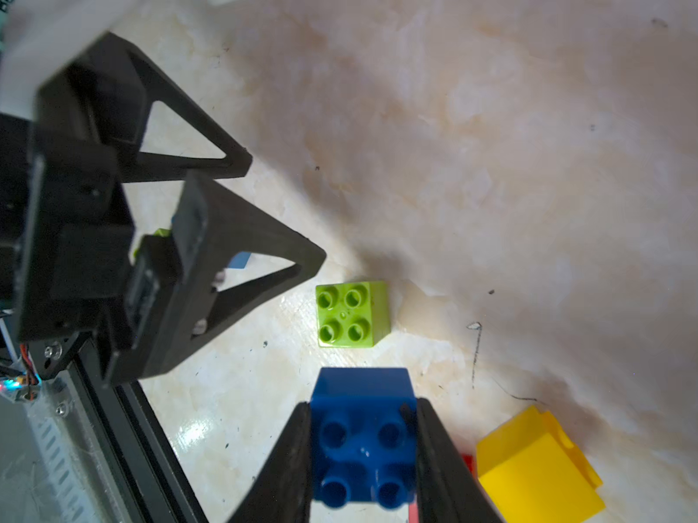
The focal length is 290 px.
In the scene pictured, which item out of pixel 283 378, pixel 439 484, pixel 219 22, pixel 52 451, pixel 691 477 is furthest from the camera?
pixel 52 451

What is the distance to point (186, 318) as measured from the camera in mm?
99

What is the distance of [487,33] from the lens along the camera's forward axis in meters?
0.17

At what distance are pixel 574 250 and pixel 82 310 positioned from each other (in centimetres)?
21.5

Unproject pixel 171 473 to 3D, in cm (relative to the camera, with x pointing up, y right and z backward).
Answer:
(-15.5, -13.8, -24.3)

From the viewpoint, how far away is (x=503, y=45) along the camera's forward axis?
0.17 meters

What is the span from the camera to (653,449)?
0.14 metres

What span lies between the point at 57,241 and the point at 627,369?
0.23m

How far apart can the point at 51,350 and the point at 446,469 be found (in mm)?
371

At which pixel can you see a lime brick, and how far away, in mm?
(350, 312), 160 mm

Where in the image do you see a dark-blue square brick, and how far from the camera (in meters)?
(361,448), 0.087 meters

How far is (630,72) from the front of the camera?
14.6 cm

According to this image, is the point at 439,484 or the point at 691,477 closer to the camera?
the point at 439,484

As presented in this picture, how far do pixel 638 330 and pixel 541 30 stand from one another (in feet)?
0.54

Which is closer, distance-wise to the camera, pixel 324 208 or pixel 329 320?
pixel 329 320

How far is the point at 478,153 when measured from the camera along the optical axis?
172 millimetres

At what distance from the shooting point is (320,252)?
145 millimetres

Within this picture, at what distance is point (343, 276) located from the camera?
0.20 metres

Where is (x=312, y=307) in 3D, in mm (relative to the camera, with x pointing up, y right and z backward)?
(-30, -25, -208)
